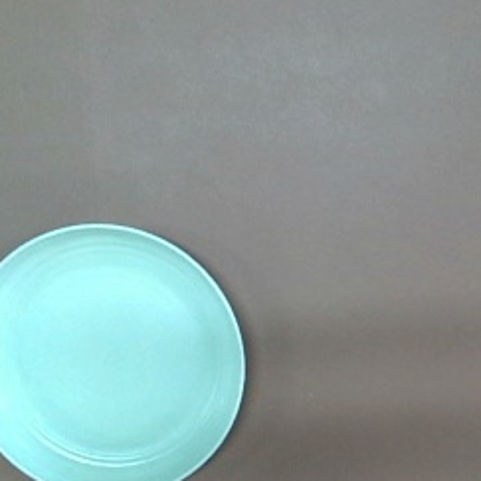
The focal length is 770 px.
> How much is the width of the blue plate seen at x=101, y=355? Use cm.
19.7
